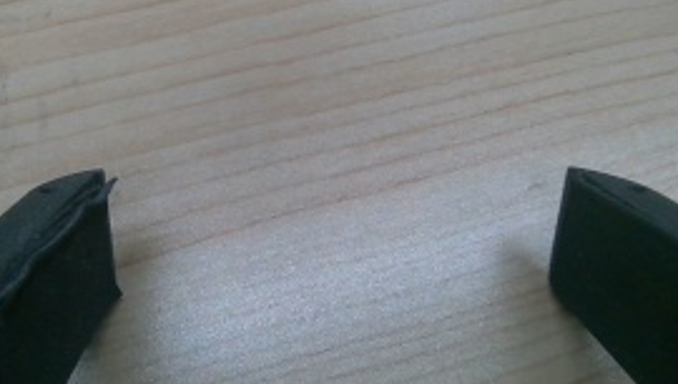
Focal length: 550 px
Q: Is the gap between the camera and the spot at pixel (458, 99) smaller than 0.3m?
A: Yes.
Q: depth from camera for the spot at pixel (217, 192)
Tell me briefly.
A: Roughly 0.112m from the viewpoint.
Q: What's the distance to the spot at pixel (387, 149) from the camera position? Tell me briefly.
A: Depth: 0.120m.
